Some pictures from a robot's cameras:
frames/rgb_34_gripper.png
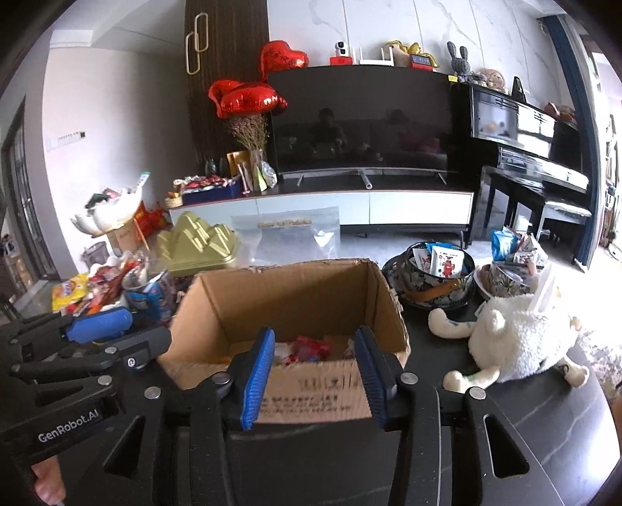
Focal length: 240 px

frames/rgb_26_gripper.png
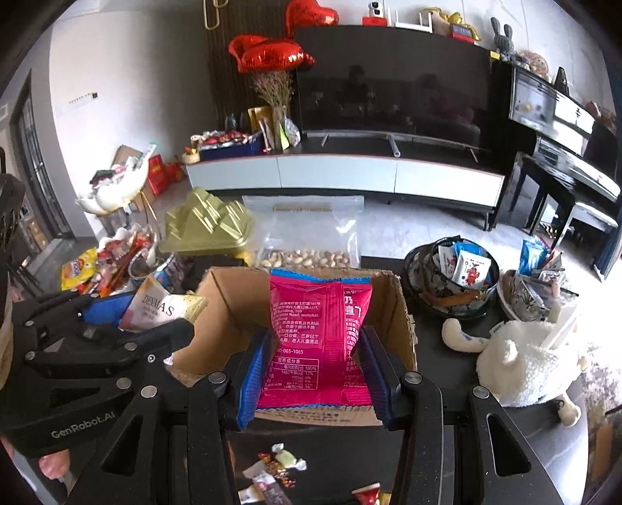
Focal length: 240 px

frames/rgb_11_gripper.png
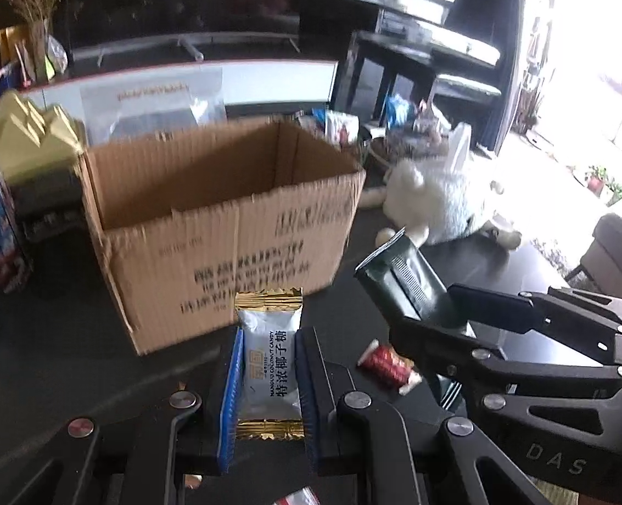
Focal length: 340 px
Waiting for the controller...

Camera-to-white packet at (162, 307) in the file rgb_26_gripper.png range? The distance between the camera and the white packet at (162, 307) in the file rgb_26_gripper.png comes out to 5.0 inches.
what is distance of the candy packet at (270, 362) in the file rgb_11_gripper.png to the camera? The camera sees the candy packet at (270, 362) in the file rgb_11_gripper.png at a depth of 4.5 inches.
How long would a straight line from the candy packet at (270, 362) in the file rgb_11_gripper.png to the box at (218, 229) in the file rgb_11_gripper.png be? The distance from the candy packet at (270, 362) in the file rgb_11_gripper.png to the box at (218, 229) in the file rgb_11_gripper.png is 5.6 inches.
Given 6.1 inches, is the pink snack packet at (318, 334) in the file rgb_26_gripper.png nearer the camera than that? yes
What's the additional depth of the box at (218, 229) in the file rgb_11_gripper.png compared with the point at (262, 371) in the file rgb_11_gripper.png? The additional distance from the camera to the box at (218, 229) in the file rgb_11_gripper.png, beyond the point at (262, 371) in the file rgb_11_gripper.png, is 4.8 inches.
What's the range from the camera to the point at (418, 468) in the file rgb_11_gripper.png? The point at (418, 468) in the file rgb_11_gripper.png appears at a camera distance of 2.5 inches.
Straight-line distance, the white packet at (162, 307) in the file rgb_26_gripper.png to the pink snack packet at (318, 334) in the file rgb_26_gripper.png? The actual distance between the white packet at (162, 307) in the file rgb_26_gripper.png and the pink snack packet at (318, 334) in the file rgb_26_gripper.png is close to 3.9 inches.
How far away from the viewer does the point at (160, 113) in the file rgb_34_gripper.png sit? From the lens, the point at (160, 113) in the file rgb_34_gripper.png is about 82.7 inches away.
